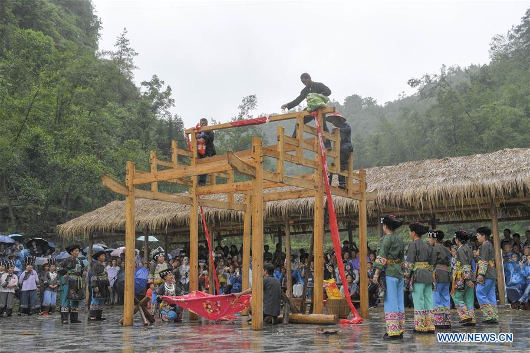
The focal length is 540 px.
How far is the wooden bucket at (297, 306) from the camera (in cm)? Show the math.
Endpoints: (295, 297), (298, 313)
Physical span ≈ 32.5 cm
Span in the image = sqrt((298 - 295)^2 + (313 - 297)^2) = 16 px
Distance = focal length * physical span / span in the image = 540 * 32.5 / 16 = 1096.9 cm
